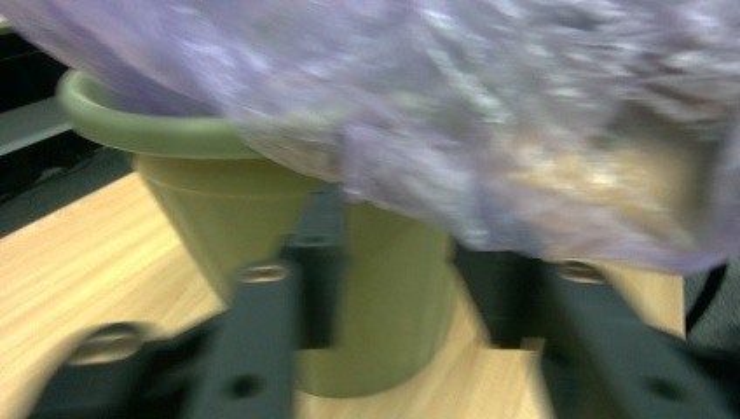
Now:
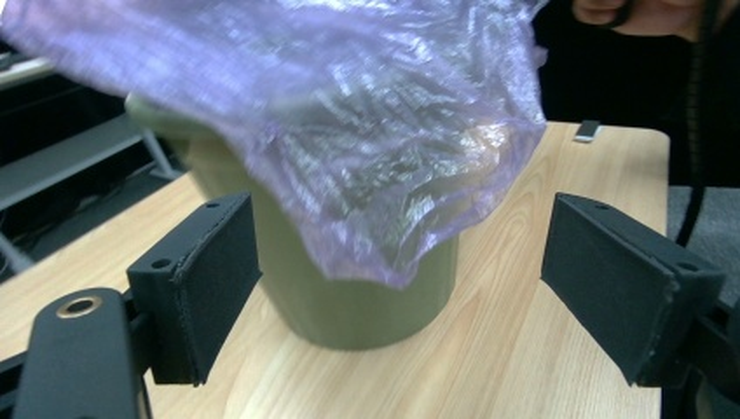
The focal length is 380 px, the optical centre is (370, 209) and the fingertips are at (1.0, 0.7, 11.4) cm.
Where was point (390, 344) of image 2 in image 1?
[376, 393]
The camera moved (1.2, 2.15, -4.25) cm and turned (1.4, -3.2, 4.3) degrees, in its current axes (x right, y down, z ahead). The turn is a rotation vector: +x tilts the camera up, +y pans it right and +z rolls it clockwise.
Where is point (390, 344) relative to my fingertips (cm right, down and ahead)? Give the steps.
In image 1: (376, 393)
Lens distortion: small
Corrected for the turn = (376, 393) rotated by (-1.4, 3.2, -4.3) degrees = (412, 403)
Disparity in y = 403 - 344 = 59 px
Pixels from centre = 403 - 209 = 194 px
Depth = (focal length × move down - pixels from centre × move ahead) / disparity = (380 × 2.15 - 194 × (-4.25)) / 59 = (817 - (-824.5)) / 59 = 1641.5 / 59 = 27.8 cm
Right of the camera = (x - centre x) × depth / focal length = (390 - 370) × 27.8 / 380 = 1.5 cm
Down from the camera = (y - centre y) × depth / focal length = (344 - 209) × 27.8 / 380 = 9.9 cm
From the fingertips = (right, down, depth) - fingertips = (1.5, 9.9, 27.8) - (1.0, 0.7, 11.4) = (0.5, 9.2, 16.4) cm
If I closed now, would that point be between the fingertips? no
